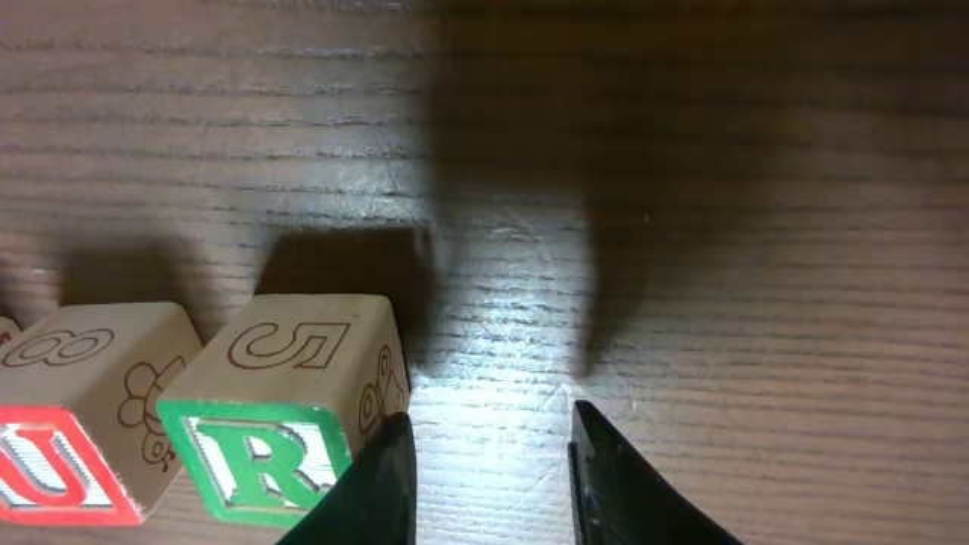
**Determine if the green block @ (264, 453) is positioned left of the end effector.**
Yes.

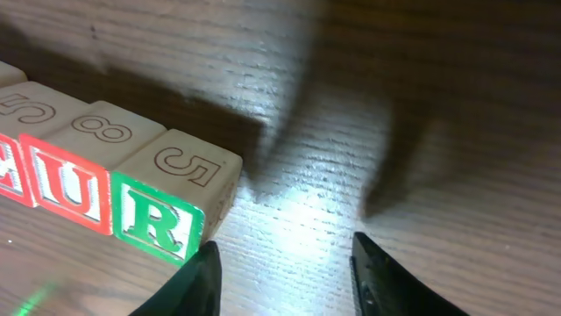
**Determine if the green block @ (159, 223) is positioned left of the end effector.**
Yes.

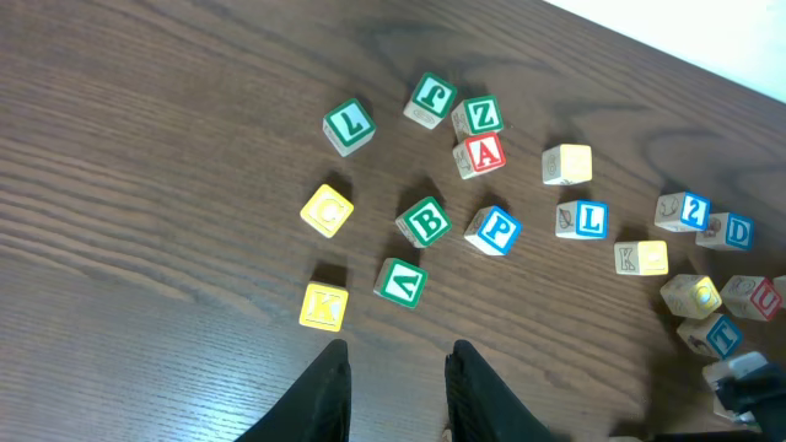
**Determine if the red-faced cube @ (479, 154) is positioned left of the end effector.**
No.

